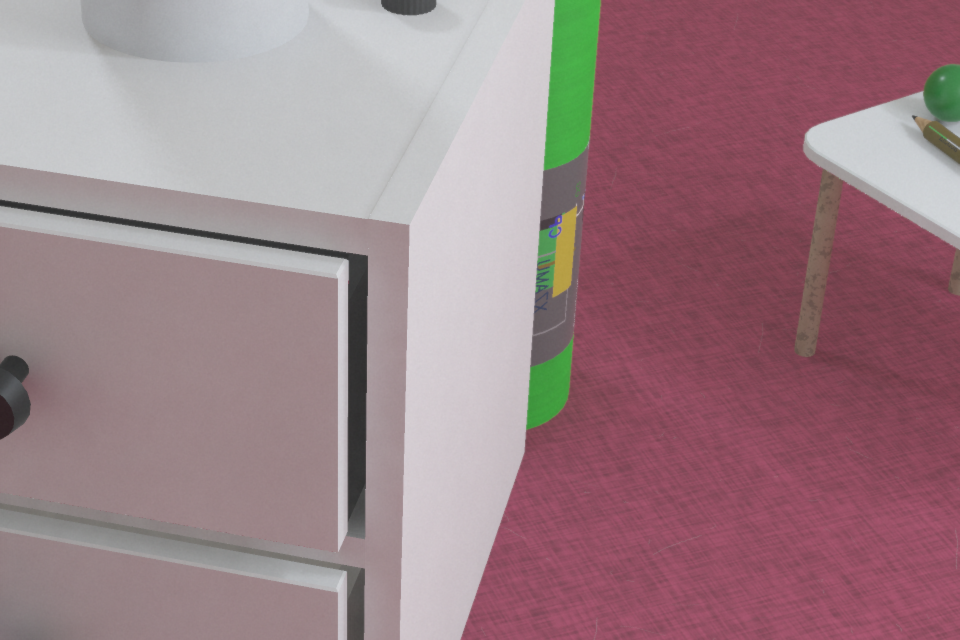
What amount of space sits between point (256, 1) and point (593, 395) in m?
0.39

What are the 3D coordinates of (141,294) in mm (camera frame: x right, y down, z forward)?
(-114, -9, 639)

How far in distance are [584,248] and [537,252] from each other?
0.803 feet

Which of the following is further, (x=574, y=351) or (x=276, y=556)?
(x=574, y=351)

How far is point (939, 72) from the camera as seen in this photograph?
1.02 metres

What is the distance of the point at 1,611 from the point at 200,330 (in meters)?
0.17

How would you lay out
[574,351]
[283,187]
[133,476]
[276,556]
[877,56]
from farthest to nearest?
[877,56] → [574,351] → [276,556] → [133,476] → [283,187]

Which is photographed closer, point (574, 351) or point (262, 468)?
point (262, 468)

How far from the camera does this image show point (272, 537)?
2.245 ft

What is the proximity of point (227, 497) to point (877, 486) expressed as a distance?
1.363ft

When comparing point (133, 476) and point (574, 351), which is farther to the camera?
point (574, 351)

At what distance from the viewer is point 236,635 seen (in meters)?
0.71

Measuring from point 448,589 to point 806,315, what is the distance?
33.6cm

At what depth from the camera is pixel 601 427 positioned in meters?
1.01

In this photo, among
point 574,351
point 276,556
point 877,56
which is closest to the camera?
point 276,556

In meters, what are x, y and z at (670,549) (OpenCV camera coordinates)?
(0.092, 0.111, 0.924)

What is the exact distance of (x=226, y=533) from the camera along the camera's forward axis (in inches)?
27.73

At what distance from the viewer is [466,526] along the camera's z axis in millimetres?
831

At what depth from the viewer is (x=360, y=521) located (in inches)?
27.54

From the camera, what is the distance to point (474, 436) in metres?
0.81

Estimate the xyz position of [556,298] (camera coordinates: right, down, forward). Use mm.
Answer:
(39, -11, 966)

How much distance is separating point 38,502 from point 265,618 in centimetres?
9.7

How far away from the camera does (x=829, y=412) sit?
1026 mm
